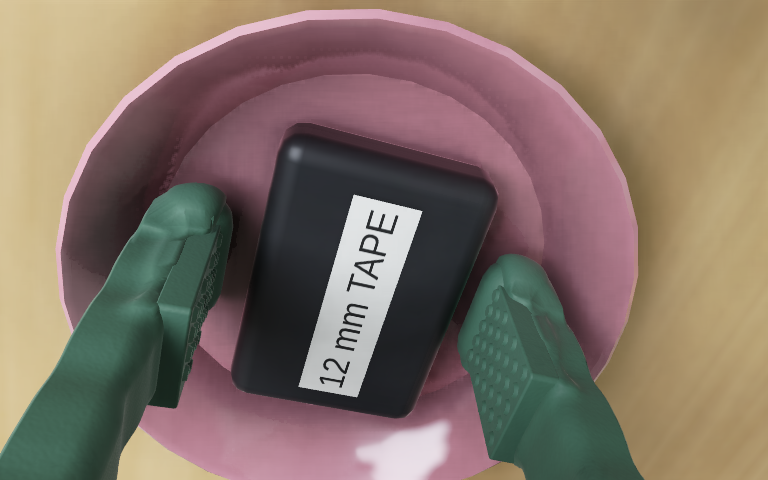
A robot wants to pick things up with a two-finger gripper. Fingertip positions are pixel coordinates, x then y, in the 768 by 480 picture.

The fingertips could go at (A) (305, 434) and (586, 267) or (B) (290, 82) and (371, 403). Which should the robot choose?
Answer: B

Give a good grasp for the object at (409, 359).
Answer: [[209, 347], [513, 150]]

